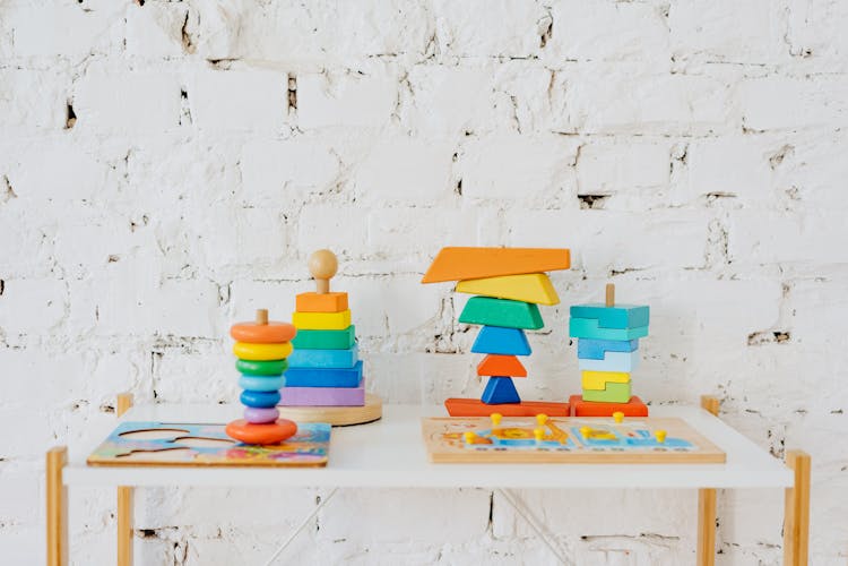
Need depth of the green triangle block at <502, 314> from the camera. 1.5 m
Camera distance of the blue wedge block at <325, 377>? 1.5 m
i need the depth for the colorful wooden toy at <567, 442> 1.4 m
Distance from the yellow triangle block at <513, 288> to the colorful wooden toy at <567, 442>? 0.2 m
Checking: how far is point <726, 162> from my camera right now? 1.7 m
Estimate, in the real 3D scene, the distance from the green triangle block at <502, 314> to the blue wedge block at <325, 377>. 0.2 m
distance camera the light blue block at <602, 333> 1.5 m
